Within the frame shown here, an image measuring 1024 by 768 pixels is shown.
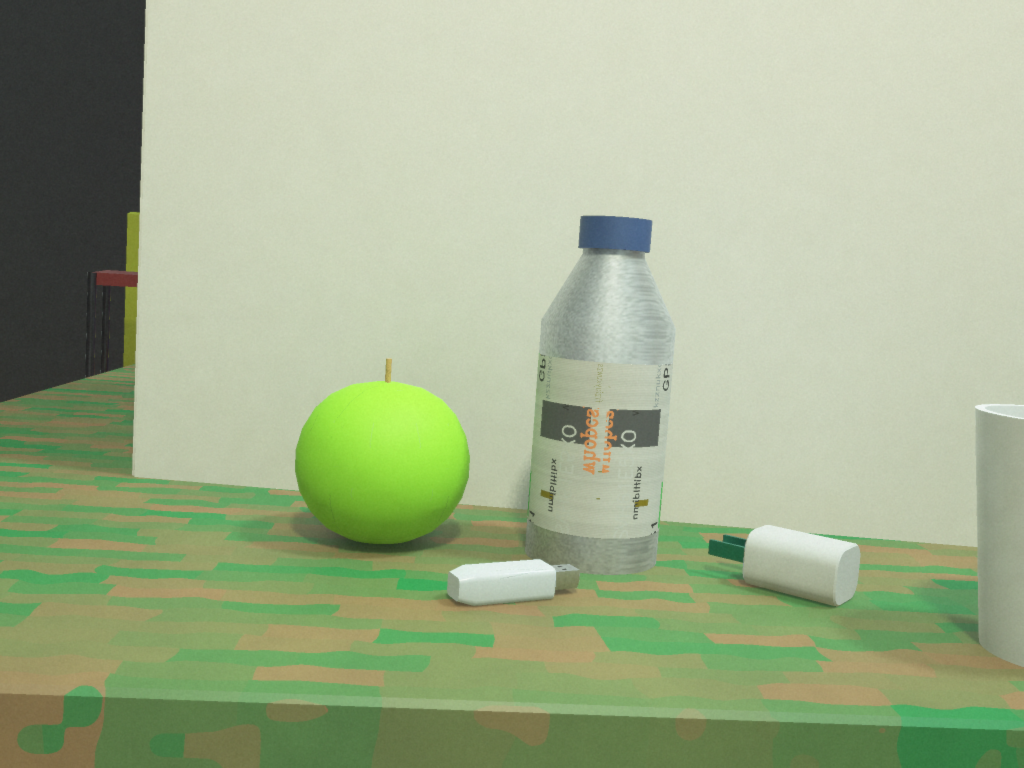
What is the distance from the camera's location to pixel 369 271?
50.7 centimetres

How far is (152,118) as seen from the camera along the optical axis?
1.663ft

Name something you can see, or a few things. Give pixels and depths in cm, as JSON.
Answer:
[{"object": "plug", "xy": [794, 563], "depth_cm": 38.8}]

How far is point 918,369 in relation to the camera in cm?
49.2

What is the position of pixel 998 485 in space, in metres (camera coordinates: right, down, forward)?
(0.161, 0.034, 0.334)

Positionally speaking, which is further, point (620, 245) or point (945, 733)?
point (620, 245)

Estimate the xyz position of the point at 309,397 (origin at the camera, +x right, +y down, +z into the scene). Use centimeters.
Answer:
(-10.4, 0.7, 51.5)

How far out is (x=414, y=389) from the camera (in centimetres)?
42.5

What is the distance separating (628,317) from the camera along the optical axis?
39.8 cm

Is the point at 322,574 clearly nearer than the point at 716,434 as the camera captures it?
Yes

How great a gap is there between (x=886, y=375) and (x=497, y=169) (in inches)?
8.51

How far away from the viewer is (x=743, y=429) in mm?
501

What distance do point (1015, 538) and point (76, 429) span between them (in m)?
0.553

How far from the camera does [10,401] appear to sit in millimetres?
752

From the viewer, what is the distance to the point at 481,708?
10.87 inches

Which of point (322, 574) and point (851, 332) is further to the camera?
point (851, 332)

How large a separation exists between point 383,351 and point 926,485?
0.278 m

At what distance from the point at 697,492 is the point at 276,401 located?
21.9 cm
